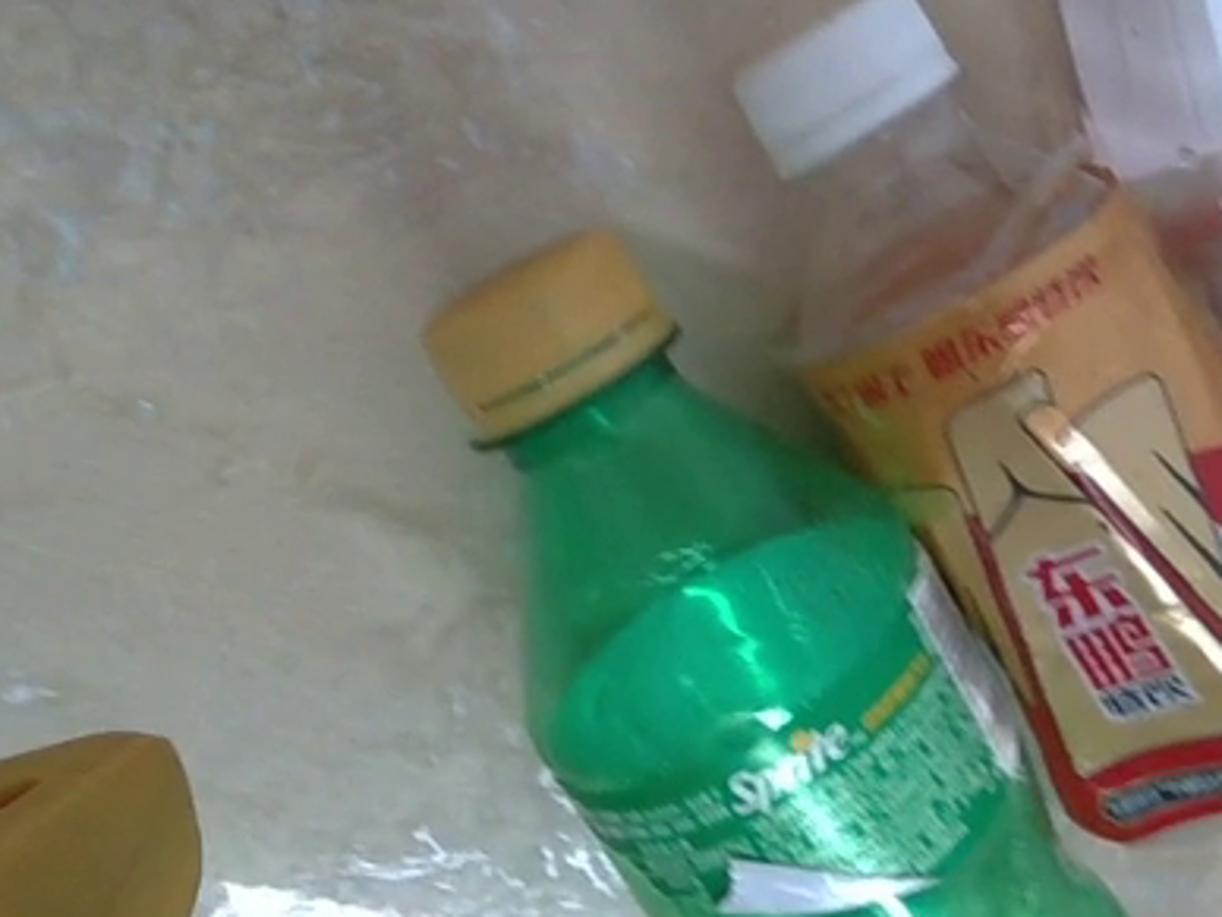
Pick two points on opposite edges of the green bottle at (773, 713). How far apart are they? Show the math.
Physical size ≈ 5.5 cm
Opposite edges: (593, 829), (945, 603)
Size in the image = √((945 − 593)² + (829 − 603)²) = 418 px
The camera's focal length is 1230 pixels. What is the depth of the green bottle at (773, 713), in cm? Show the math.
Depth = focal length × physical size / size in the image = 1230 × 5.5 / 418 = 16.2 cm
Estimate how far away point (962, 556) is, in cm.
17.2
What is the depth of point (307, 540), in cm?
18.9
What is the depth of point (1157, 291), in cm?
16.9
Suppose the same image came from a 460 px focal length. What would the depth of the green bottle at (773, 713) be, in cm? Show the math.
Depth = focal length × physical size / size in the image = 460 × 5.5 / 418 = 6.1 cm
